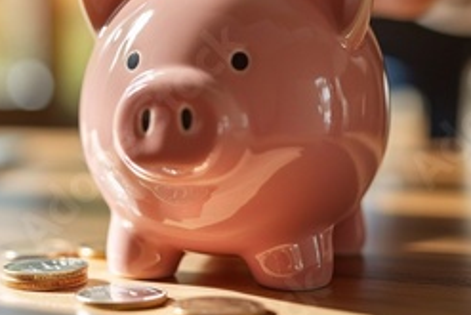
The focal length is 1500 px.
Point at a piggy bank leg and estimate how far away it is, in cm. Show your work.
Pixel: (294, 262)
Endpoints: (252, 272), (332, 254)
Size in the image = √((332 − 252)² + (272 − 254)²) = 82 px
Real size ≈ 2.7 cm
Distance from the camera = focal length × real size / size in the image = 1500 × 2.7 / 82 = 49.4 cm
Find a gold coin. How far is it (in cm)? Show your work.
Pixel: (220, 310)
Endpoints: (174, 308), (267, 312)
Size in the image = √((267 − 174)² + (312 − 308)²) = 93 px
Real size ≈ 2.8 cm
Distance from the camera = focal length × real size / size in the image = 1500 × 2.8 / 93 = 45.2 cm
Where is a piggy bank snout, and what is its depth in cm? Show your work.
Pixel: (170, 121)
Endpoints: (128, 163), (212, 81)
Size in the image = √((212 − 128)² + (163 − 81)²) = 117 px
Real size ≈ 3.6 cm
Distance from the camera = focal length × real size / size in the image = 1500 × 3.6 / 117 = 46.2 cm
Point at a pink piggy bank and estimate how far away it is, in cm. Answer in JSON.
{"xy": [231, 107], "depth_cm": 46.7}
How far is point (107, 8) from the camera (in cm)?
52.3
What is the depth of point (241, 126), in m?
0.468
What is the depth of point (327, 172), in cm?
48.7
